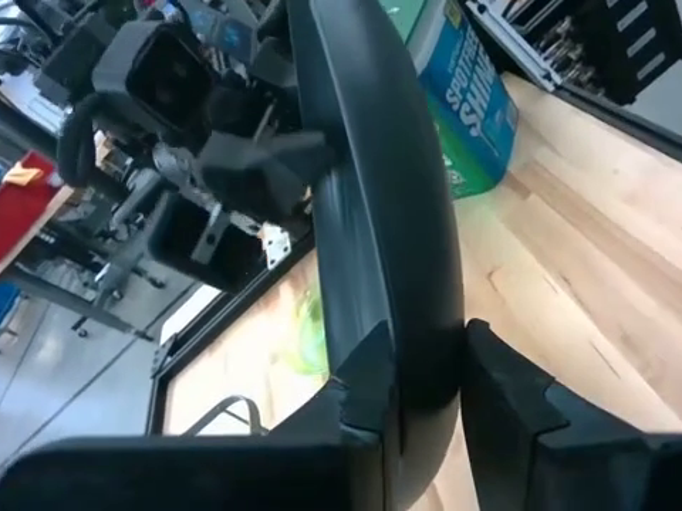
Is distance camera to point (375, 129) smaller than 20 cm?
yes

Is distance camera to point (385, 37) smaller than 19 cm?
yes

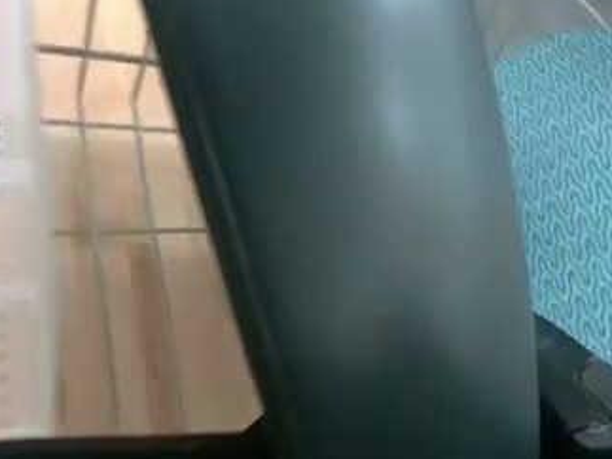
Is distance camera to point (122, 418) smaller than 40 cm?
yes

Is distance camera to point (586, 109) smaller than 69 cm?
yes

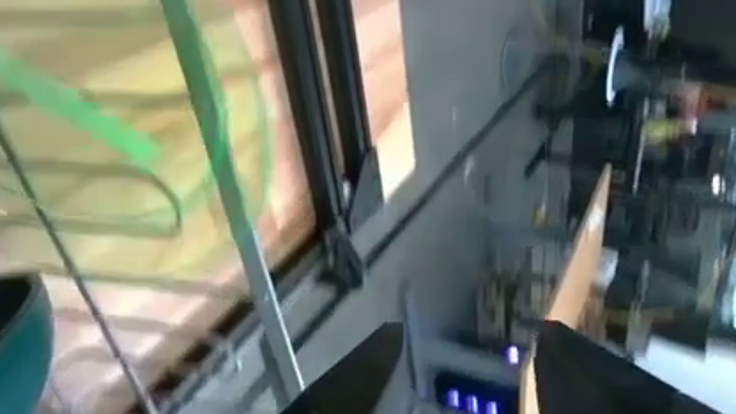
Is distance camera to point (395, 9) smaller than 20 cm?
no

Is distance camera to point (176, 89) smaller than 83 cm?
yes

